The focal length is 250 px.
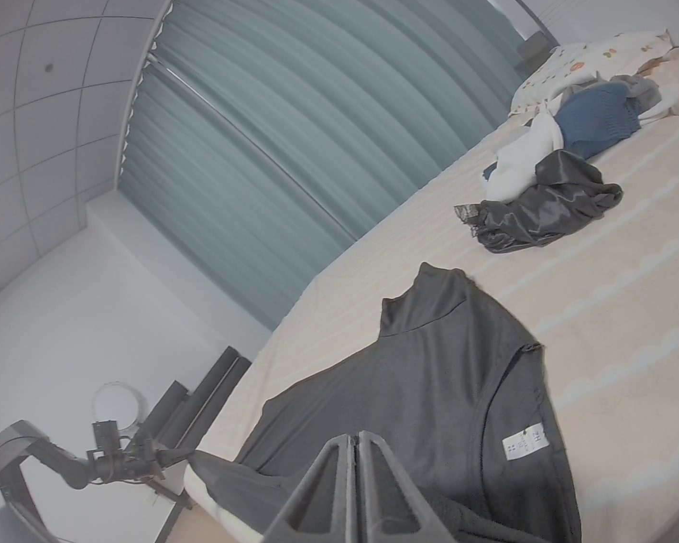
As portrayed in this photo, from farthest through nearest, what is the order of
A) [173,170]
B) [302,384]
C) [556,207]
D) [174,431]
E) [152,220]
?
[152,220] → [173,170] → [174,431] → [302,384] → [556,207]

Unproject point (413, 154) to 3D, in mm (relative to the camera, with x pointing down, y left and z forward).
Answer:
(-716, -441, 1425)

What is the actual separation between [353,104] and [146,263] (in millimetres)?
2474

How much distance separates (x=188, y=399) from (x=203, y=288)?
1.164 metres

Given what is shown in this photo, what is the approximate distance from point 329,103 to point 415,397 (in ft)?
5.463

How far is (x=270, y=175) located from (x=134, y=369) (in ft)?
7.175

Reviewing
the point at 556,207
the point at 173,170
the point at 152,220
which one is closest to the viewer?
the point at 556,207

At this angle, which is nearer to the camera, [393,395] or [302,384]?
[393,395]

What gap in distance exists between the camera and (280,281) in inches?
90.29

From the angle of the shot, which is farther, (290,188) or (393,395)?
(290,188)

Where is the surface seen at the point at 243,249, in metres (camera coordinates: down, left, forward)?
(-0.212, 0.878, 2.224)

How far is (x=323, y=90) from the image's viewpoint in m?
1.378

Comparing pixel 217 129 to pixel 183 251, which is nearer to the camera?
pixel 217 129

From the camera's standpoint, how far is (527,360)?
0.572 feet

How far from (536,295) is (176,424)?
2.578 metres

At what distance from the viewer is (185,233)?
2369 mm

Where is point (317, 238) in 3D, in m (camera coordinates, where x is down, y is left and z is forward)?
(-0.253, 0.167, 1.927)

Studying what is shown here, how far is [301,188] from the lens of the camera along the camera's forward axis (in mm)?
1754

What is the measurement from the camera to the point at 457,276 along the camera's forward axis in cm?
33.9

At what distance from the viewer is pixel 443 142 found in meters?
1.333

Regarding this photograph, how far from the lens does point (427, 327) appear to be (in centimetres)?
32.9

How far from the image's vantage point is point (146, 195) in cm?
229.0

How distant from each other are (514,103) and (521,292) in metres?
1.118
